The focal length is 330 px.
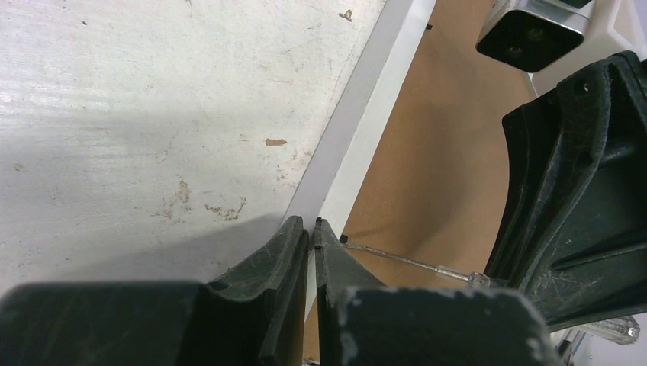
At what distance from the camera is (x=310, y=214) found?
156 mm

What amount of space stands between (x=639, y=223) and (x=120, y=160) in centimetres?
20.8

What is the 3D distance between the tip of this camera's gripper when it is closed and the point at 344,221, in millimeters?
20

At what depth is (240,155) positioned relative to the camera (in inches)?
6.01

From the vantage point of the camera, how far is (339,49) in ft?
0.627

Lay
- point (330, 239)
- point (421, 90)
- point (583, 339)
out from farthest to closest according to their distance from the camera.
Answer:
point (583, 339), point (421, 90), point (330, 239)

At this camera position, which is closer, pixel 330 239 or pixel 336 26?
pixel 330 239

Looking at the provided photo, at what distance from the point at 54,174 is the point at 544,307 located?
0.192 m

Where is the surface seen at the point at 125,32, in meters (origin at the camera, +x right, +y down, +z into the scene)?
(-0.072, -0.057, 0.120)

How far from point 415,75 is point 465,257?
15.2 cm

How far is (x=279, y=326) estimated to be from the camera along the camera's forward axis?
0.073 m

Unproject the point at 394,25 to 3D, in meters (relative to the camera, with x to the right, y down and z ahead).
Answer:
(0.043, -0.095, 0.193)

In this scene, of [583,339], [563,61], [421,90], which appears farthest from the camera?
[583,339]

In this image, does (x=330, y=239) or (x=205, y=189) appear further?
(x=205, y=189)

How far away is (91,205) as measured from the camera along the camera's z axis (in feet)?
0.377

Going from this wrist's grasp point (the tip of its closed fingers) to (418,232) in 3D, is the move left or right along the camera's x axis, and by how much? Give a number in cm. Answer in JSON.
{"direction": "right", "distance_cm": 6.9}

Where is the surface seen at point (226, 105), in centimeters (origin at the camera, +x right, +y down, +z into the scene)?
(-4.2, -3.6, 14.7)

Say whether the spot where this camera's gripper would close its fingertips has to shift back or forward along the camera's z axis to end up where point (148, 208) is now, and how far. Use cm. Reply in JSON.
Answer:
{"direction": "back", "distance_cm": 2.2}

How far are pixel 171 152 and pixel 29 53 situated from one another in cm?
5.2

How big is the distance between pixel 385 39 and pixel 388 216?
0.104 m

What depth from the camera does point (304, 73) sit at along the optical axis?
0.574ft

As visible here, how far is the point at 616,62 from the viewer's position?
0.449 feet

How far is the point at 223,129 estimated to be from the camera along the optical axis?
0.146m

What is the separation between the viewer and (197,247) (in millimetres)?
141

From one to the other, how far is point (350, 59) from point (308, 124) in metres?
0.053

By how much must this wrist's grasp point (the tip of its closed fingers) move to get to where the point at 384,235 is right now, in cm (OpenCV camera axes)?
(4.2, 1.2, 4.5)

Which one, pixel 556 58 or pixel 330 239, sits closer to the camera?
pixel 330 239
